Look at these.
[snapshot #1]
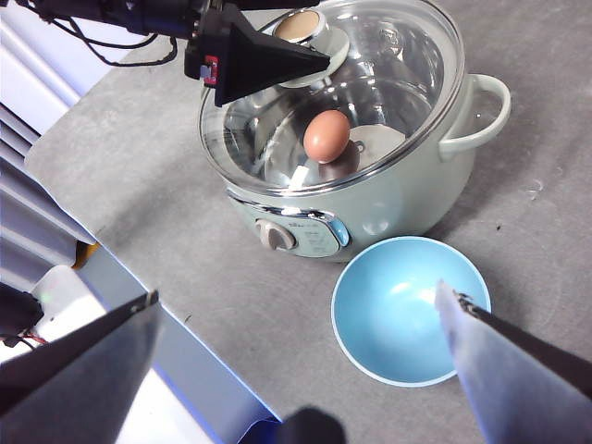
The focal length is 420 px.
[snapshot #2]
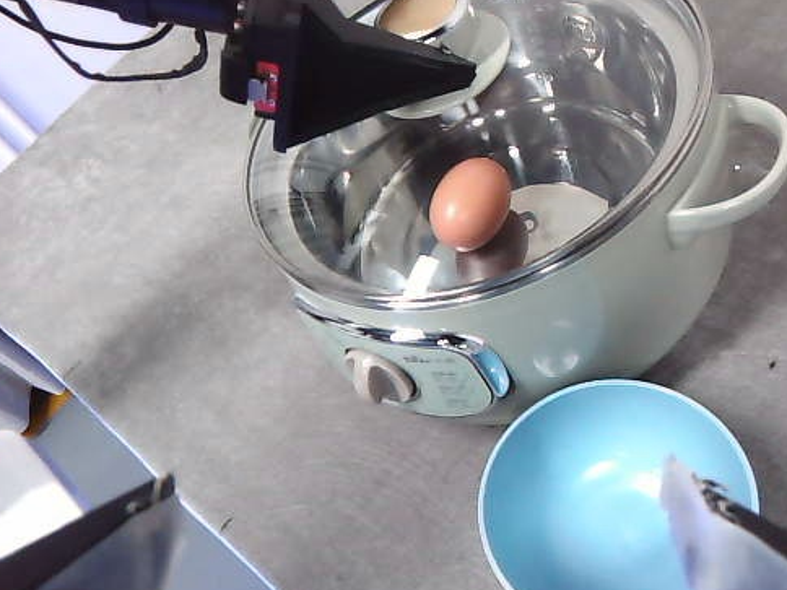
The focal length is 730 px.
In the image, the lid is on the right.
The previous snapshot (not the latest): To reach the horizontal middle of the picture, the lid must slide left.
